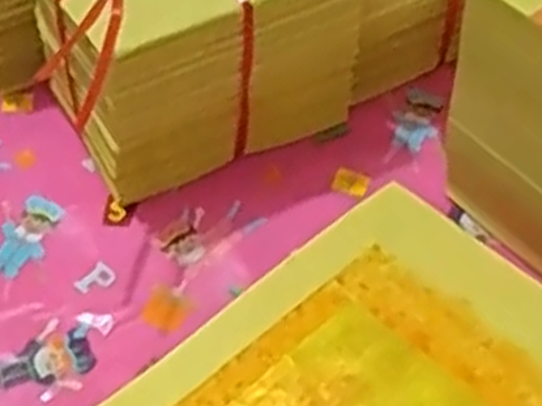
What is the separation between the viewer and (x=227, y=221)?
613 mm

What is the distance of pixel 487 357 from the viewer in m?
0.467

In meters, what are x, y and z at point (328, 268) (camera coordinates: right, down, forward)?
(0.027, 0.030, 0.496)

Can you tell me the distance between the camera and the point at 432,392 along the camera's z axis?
0.455 m

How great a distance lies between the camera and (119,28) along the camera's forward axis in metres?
0.540

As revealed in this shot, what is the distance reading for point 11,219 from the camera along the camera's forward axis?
614 mm

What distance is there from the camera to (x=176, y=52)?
0.550m

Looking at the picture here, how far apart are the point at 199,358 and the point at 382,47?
10.69 inches

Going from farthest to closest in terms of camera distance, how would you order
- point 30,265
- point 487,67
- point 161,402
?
1. point 30,265
2. point 487,67
3. point 161,402

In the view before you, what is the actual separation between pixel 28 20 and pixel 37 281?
16.6cm

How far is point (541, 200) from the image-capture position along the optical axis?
1.855ft

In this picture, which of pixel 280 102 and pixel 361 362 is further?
pixel 280 102

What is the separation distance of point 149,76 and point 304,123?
130mm

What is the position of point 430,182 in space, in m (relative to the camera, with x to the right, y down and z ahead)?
(0.096, -0.013, 0.640)

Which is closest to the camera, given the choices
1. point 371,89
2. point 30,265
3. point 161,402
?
point 161,402

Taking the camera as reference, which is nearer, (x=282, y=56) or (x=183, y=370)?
(x=183, y=370)

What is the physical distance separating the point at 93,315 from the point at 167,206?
8.2cm

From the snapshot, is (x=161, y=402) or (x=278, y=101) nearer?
(x=161, y=402)

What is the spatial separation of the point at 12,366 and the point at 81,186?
4.99 inches

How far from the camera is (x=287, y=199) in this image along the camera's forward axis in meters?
0.627

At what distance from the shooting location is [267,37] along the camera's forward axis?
0.576 meters

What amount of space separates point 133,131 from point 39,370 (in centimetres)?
13.9

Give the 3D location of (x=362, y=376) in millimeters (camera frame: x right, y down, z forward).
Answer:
(39, 74, 458)
